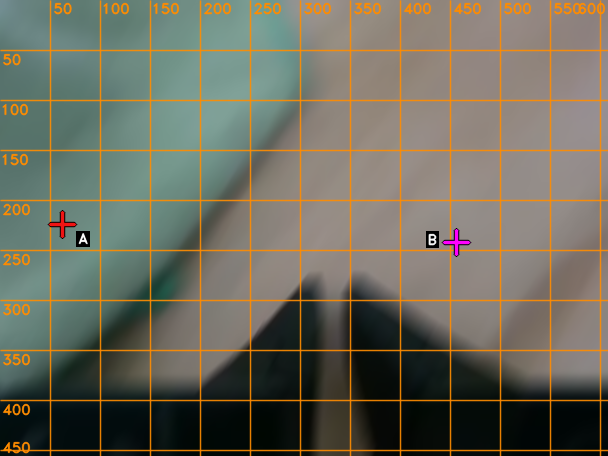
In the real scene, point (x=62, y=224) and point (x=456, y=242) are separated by 12 cm, point to point.
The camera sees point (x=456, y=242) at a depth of 11 cm.
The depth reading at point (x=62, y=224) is 12 cm.
